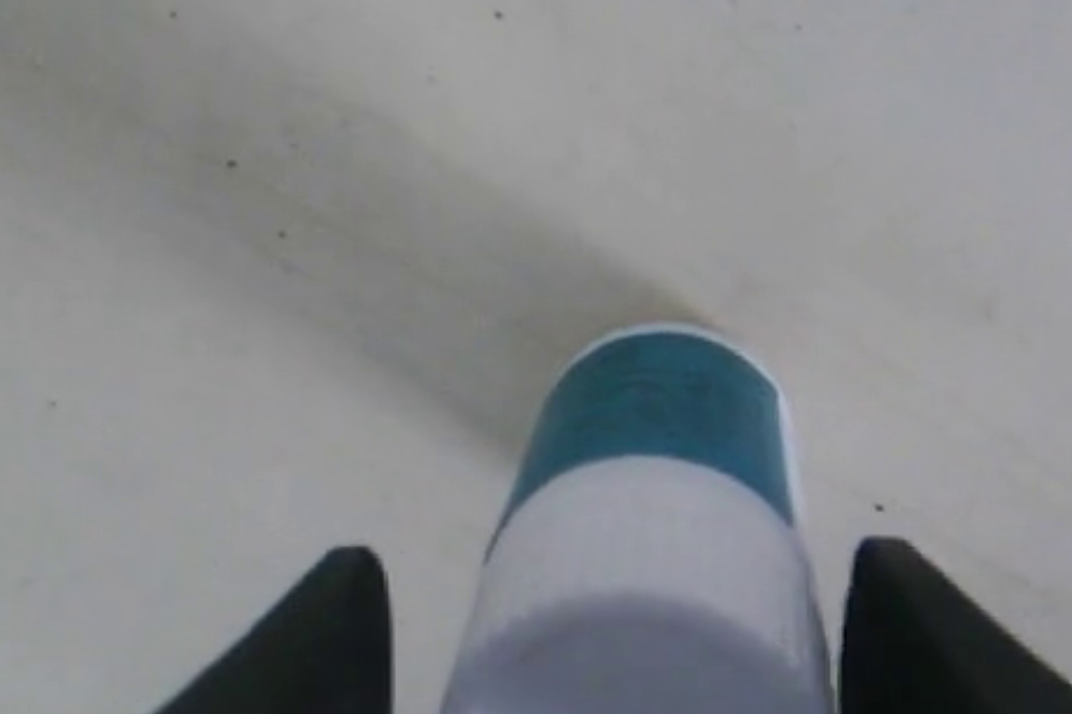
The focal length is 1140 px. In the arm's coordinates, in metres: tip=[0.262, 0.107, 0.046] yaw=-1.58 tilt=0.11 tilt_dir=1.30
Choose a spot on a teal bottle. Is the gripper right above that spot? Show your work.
Teal bottle: pixel (654, 508)
Spot straight below the gripper: (614, 623)
Gap right in the image: about 0.004 m
Gap up in the image: about 0.016 m
Image right, in the arm's axes = (cos(yaw), sin(yaw)) = (cos(-1.58), sin(-1.58)) = (-0.009, -1.000)
Image up, in the arm's axes = (-sin(yaw), cos(yaw)) = (1.000, -0.009)
Move = gap right * image right + gap up * image up = 0.004 * (-0.009, -1.000) + 0.016 * (1.000, -0.009) = (0.016, -0.004) m
Goal = tip + move = (0.262, 0.107) + (0.016, -0.004) = (0.278, 0.103) m
Length of the move = sqrt(0.016^2 + (-0.004)^2) = 0.016 m
Lined up (within 0.02 m)? 0.016 < 0.02, so yes
